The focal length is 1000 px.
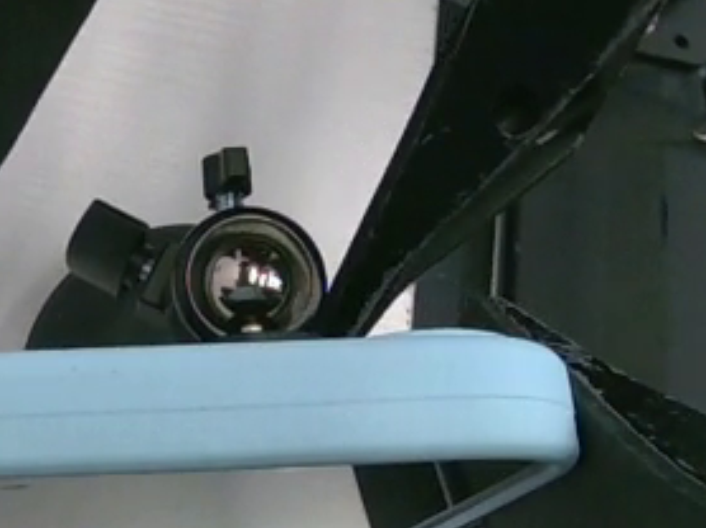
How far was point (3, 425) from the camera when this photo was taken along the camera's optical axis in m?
0.095

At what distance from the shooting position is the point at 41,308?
32.8cm

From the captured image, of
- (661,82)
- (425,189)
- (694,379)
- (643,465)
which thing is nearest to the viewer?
(643,465)

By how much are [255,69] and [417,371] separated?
298 millimetres

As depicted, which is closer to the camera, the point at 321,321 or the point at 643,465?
the point at 643,465

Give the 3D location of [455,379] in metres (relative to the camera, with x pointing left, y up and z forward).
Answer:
(-0.010, -0.011, 0.102)

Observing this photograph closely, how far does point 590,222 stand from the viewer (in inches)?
15.80

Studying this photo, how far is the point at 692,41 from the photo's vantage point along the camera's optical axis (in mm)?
437

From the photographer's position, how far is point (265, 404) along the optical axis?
9.8 cm

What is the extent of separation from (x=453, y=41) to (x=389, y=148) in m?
0.240

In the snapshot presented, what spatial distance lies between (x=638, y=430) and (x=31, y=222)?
0.281 metres

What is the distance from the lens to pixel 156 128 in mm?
364

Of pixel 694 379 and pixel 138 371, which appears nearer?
pixel 138 371

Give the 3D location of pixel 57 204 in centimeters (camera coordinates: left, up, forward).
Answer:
(10.5, 2.1, 34.4)

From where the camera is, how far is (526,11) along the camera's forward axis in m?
0.137

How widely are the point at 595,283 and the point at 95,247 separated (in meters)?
0.244

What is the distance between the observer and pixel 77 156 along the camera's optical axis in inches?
13.84

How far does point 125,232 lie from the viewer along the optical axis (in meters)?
0.195

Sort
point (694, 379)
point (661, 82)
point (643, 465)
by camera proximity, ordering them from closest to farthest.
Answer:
point (643, 465)
point (694, 379)
point (661, 82)

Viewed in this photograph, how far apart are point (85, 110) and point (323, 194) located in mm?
94

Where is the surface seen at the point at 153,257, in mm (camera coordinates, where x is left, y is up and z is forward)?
(40, 1, 194)

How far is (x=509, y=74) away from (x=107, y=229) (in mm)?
89
